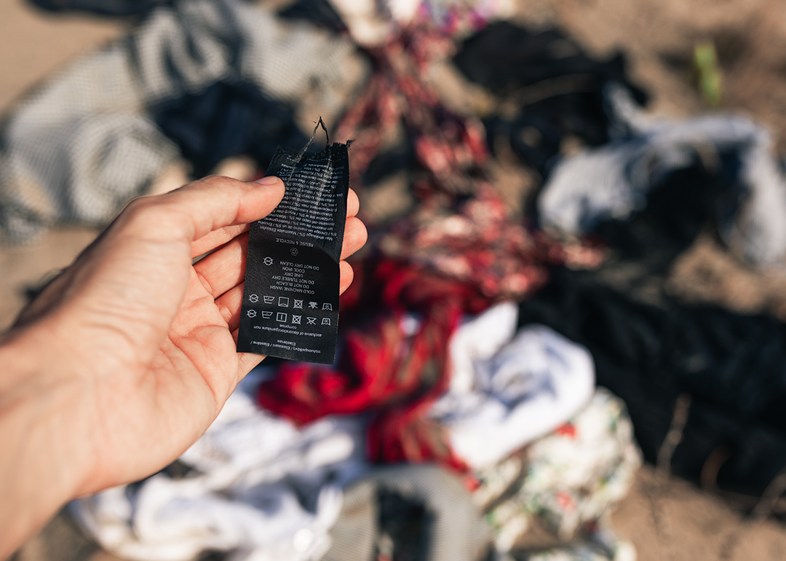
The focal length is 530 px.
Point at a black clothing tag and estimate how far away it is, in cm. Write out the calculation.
Location: (297, 261)
Edges: (282, 356), (316, 154)
Span in the image = √((316 - 282)² + (356 - 154)²) = 205 px
Physical span ≈ 7.5 cm
Depth = focal length × physical span / span in the image = 530 × 7.5 / 205 = 19.4 cm
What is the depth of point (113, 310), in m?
0.164
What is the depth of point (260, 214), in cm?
19.0
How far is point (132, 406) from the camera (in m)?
0.167
